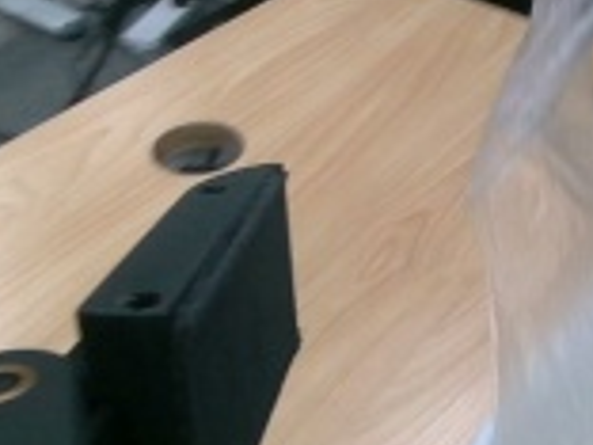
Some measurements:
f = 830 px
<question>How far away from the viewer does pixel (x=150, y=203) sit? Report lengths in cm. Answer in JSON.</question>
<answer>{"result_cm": 44.5}</answer>
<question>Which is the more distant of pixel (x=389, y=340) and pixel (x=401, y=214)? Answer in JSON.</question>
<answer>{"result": "pixel (x=401, y=214)"}</answer>
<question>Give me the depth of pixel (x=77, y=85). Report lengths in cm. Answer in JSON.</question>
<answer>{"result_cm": 169.8}</answer>
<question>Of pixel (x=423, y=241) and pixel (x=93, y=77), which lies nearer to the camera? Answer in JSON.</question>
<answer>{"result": "pixel (x=423, y=241)"}</answer>
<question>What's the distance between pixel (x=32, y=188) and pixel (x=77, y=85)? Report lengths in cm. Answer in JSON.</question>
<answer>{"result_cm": 128.7}</answer>
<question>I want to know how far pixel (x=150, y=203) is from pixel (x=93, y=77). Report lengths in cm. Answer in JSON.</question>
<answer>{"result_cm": 133.4}</answer>
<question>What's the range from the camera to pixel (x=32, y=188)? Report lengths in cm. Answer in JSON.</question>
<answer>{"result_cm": 46.2}</answer>
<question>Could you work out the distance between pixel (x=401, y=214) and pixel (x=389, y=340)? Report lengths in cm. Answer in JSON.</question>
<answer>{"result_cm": 8.5}</answer>
